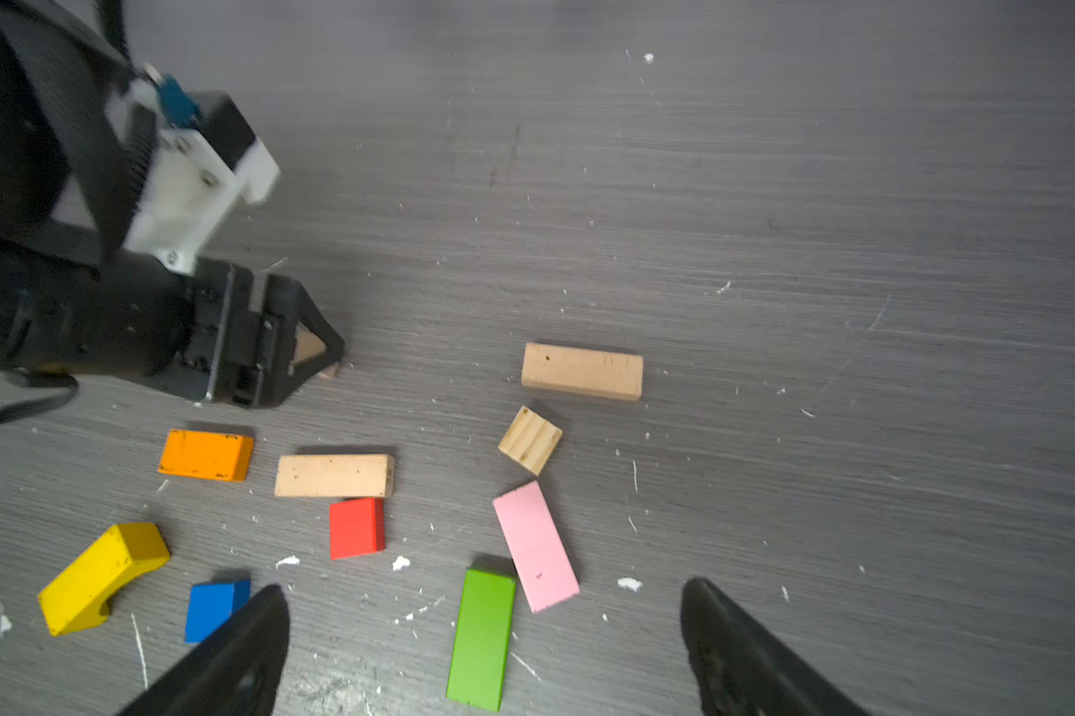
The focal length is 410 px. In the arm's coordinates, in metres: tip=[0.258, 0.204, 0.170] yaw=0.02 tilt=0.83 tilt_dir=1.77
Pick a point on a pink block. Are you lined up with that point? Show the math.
Pink block: at (521, 506)
Spot straight below the gripper: (532, 551)
Gap right in the picture ~ -0.005 m
Gap up in the picture ~ 0.022 m
Picture right, in the arm's axes = (cos(yaw), sin(yaw)) = (cos(0.02), sin(0.02)) = (1.000, 0.020)
Picture up, in the arm's axes = (-sin(yaw), cos(yaw)) = (-0.020, 1.000)
Move = gap right * picture right + gap up * picture up = -0.005 * (1.000, 0.020) + 0.022 * (-0.020, 1.000) = (-0.005, 0.022) m
Target = tip + move = (0.258, 0.204) + (-0.005, 0.022) = (0.253, 0.226) m
Distance to move = sqrt((-0.005)**2 + 0.022**2) = 0.023 m
Lined up (within 0.02 m)? 0.023 >= 0.02, so no
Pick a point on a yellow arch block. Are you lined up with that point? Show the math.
Yellow arch block: at (131, 552)
Spot straight below the gripper: (532, 551)
Gap right in the picture ~ -0.244 m
Gap up in the picture ~ -0.001 m
Picture right, in the arm's axes = (cos(yaw), sin(yaw)) = (cos(0.02), sin(0.02)) = (1.000, 0.020)
Picture up, in the arm's axes = (-sin(yaw), cos(yaw)) = (-0.020, 1.000)
Move = gap right * picture right + gap up * picture up = -0.244 * (1.000, 0.020) + (-0.001) * (-0.020, 1.000) = (-0.244, -0.006) m
Target = tip + move = (0.258, 0.204) + (-0.244, -0.006) = (0.014, 0.198) m
Distance to move = sqrt((-0.244)**2 + (-0.006)**2) = 0.244 m
Lined up (within 0.02 m)? 0.244 >= 0.02, so no
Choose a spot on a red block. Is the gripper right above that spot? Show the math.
Red block: at (356, 517)
Spot straight below the gripper: (532, 551)
Gap right in the picture ~ -0.105 m
Gap up in the picture ~ 0.018 m
Picture right, in the arm's axes = (cos(yaw), sin(yaw)) = (cos(0.02), sin(0.02)) = (1.000, 0.020)
Picture up, in the arm's axes = (-sin(yaw), cos(yaw)) = (-0.020, 1.000)
Move = gap right * picture right + gap up * picture up = -0.105 * (1.000, 0.020) + 0.018 * (-0.020, 1.000) = (-0.105, 0.016) m
Target = tip + move = (0.258, 0.204) + (-0.105, 0.016) = (0.153, 0.220) m
Distance to move = sqrt((-0.105)**2 + 0.016**2) = 0.106 m
Lined up (within 0.02 m)? 0.106 >= 0.02, so no
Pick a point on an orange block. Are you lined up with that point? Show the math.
Orange block: at (211, 456)
Spot straight below the gripper: (532, 551)
Gap right in the picture ~ -0.212 m
Gap up in the picture ~ 0.054 m
Picture right, in the arm's axes = (cos(yaw), sin(yaw)) = (cos(0.02), sin(0.02)) = (1.000, 0.020)
Picture up, in the arm's axes = (-sin(yaw), cos(yaw)) = (-0.020, 1.000)
Move = gap right * picture right + gap up * picture up = -0.212 * (1.000, 0.020) + 0.054 * (-0.020, 1.000) = (-0.213, 0.050) m
Target = tip + move = (0.258, 0.204) + (-0.213, 0.050) = (0.045, 0.254) m
Distance to move = sqrt((-0.213)**2 + 0.050**2) = 0.219 m
Lined up (within 0.02 m)? 0.219 >= 0.02, so no
